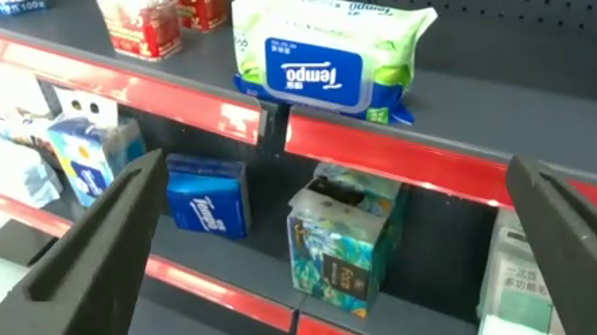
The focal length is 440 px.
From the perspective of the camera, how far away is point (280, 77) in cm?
42.7

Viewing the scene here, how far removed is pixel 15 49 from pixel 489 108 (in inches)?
22.59

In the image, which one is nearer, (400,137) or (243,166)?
(400,137)

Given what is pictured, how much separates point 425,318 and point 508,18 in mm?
449

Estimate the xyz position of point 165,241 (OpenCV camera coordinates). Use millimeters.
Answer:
(-235, 132, 785)

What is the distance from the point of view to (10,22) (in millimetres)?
598

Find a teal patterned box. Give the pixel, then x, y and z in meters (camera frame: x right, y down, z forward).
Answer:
(341,241), at (0.058, 0.099, 0.588)

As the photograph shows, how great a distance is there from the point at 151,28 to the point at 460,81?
34.3 cm

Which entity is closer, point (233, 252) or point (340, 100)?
point (340, 100)

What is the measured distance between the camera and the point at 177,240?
30.99 inches

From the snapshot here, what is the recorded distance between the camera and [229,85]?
1.534 feet

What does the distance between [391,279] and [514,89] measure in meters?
0.383

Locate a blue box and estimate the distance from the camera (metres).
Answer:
(206, 194), 0.731 metres

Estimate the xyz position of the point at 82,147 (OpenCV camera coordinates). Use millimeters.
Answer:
(-347, -32, 723)

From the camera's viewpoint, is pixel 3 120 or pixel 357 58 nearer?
pixel 357 58

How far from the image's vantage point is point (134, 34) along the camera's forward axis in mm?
500

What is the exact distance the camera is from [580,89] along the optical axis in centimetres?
47.4

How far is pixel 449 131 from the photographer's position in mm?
420

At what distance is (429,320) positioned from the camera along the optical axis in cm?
67.9
